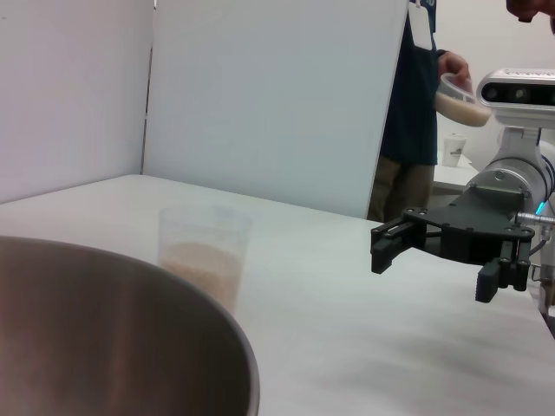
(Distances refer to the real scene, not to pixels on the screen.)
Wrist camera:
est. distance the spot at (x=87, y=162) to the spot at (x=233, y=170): 23.0 centimeters
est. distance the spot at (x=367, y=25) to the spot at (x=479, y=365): 53.6 centimeters
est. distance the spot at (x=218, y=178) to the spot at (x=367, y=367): 56.2 centimeters
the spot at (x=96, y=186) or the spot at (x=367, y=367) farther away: the spot at (x=96, y=186)
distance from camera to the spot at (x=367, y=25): 77.3 centimeters
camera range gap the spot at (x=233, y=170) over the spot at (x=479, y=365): 47.7 centimeters
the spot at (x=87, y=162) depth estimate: 77.5 centimeters
